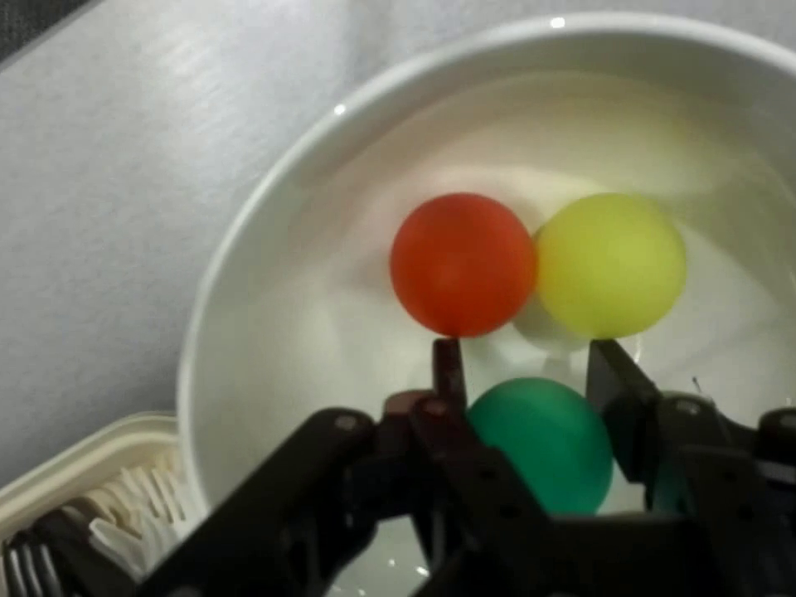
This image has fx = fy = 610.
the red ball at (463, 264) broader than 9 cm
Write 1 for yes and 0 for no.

0

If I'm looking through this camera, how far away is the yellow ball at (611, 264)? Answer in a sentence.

The yellow ball at (611, 264) lies at roughly 16.5 cm from the camera.

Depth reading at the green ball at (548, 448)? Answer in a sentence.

As far as I can tell, the green ball at (548, 448) is 15.0 cm from the camera.

